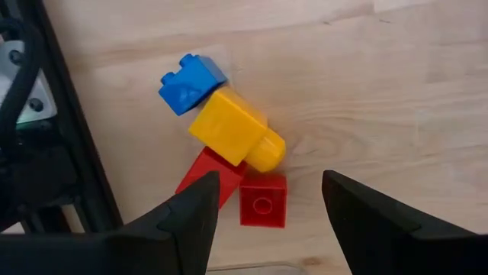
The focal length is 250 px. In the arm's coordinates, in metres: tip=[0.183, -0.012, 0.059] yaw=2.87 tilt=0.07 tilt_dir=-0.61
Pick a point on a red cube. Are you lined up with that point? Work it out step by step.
Red cube: pixel (263, 200)
Spot straight below the gripper: (268, 147)
Error right in the image ~ -0.003 m
Error up in the image ~ -0.042 m
Image right, in the arm's axes = (cos(yaw), sin(yaw)) = (cos(2.87), sin(2.87)) = (-0.963, 0.268)
Image up, in the arm's axes = (-sin(yaw), cos(yaw)) = (-0.268, -0.963)
Move = error right * image right + error up * image up = -0.003 * (-0.963, 0.268) + (-0.042) * (-0.268, -0.963) = (0.014, 0.040) m
New position = tip + move = (0.183, -0.012) + (0.014, 0.040) = (0.197, 0.028) m
Length of the move = sqrt(0.014**2 + 0.040**2) = 0.042 m
Lined up (within 0.02 m)? 0.042 >= 0.02, so no
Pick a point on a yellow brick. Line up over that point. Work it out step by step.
Yellow brick: pixel (232, 127)
Spot straight below the gripper: (268, 147)
Error right in the image ~ -0.022 m
Error up in the image ~ 0.013 m
Image right, in the arm's axes = (cos(yaw), sin(yaw)) = (cos(2.87), sin(2.87)) = (-0.963, 0.268)
Image up, in the arm's axes = (-sin(yaw), cos(yaw)) = (-0.268, -0.963)
Move = error right * image right + error up * image up = -0.022 * (-0.963, 0.268) + 0.013 * (-0.268, -0.963) = (0.018, -0.018) m
New position = tip + move = (0.183, -0.012) + (0.018, -0.018) = (0.201, -0.030) m
Length of the move = sqrt(0.018**2 + (-0.018)**2) = 0.025 m
Lined up before the move (within 0.02 m)? 0.025 >= 0.02, so no
